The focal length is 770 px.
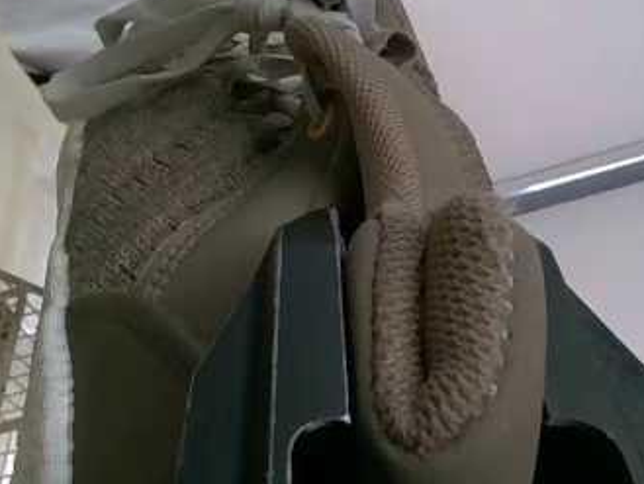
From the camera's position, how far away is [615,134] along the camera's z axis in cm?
79.3

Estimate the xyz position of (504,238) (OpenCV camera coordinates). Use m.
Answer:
(0.016, 0.000, 0.069)

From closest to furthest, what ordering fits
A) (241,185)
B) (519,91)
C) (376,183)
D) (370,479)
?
(370,479) < (376,183) < (241,185) < (519,91)

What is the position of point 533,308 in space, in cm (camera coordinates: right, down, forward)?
(1.8, 0.6, 6.5)

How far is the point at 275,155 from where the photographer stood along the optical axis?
13.1 centimetres

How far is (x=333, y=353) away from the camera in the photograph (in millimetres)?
63

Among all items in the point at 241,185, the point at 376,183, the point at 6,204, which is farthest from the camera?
the point at 6,204

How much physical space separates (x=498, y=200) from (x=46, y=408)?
0.213 feet

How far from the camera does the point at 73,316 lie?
0.377ft

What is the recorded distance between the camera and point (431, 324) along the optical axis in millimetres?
65

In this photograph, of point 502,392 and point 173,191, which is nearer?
point 502,392

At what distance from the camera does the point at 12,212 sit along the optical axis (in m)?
0.606

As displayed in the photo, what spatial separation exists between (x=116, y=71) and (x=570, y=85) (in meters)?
0.752

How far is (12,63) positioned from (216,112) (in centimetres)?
60.6

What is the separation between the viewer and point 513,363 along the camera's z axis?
6.2 centimetres

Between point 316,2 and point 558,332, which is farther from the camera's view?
point 316,2

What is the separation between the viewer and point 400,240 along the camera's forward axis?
7.2cm

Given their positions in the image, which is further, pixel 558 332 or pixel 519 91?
pixel 519 91

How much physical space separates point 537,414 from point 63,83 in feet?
0.438

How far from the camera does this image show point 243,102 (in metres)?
0.147

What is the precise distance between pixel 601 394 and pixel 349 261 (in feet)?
0.082

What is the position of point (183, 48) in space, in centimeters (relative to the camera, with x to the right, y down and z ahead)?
(-2.8, -3.9, 15.4)
